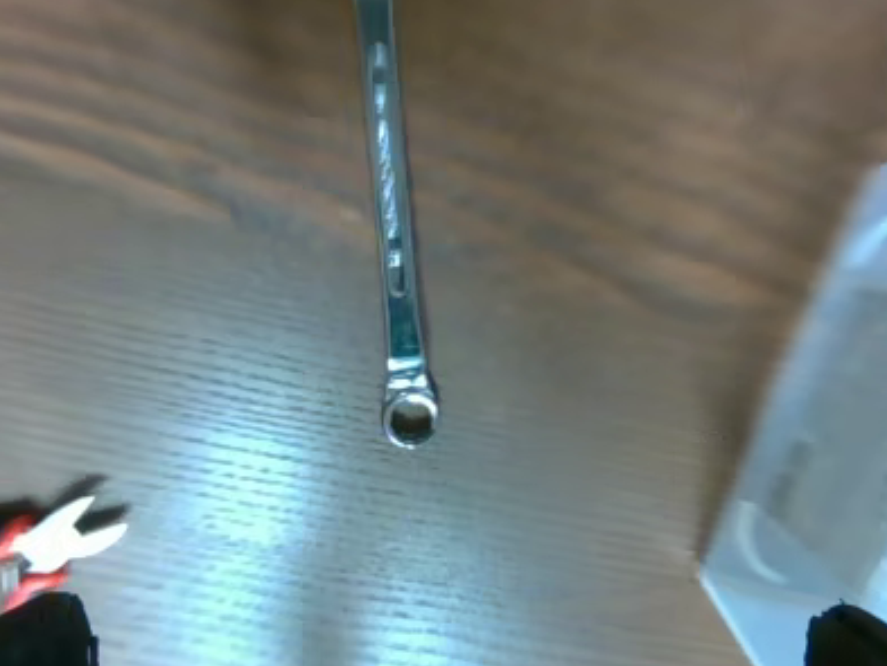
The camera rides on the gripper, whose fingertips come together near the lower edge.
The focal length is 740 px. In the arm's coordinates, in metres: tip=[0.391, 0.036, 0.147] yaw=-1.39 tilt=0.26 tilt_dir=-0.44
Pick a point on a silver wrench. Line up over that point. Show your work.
Silver wrench: at (409, 402)
Going straight down, the gripper lands at: (381, 375)
Offset right in the image ≈ 0.009 m
Offset up in the image ≈ -0.010 m
Image right, in the arm's axes = (cos(yaw), sin(yaw)) = (cos(-1.39), sin(-1.39)) = (0.180, -0.984)
Image up, in the arm's axes = (-sin(yaw), cos(yaw)) = (0.984, 0.180)
Move = offset right × image right + offset up × image up = 0.009 × (0.180, -0.984) + (-0.010) × (0.984, 0.180) = (-0.008, -0.011) m
New position = tip + move = (0.391, 0.036) + (-0.008, -0.011) = (0.383, 0.025) m
Distance to move = √((-0.008)² + (-0.011)²) = 0.014 m
Lined up to begin with (within 0.02 m)? 0.014 < 0.02, so yes
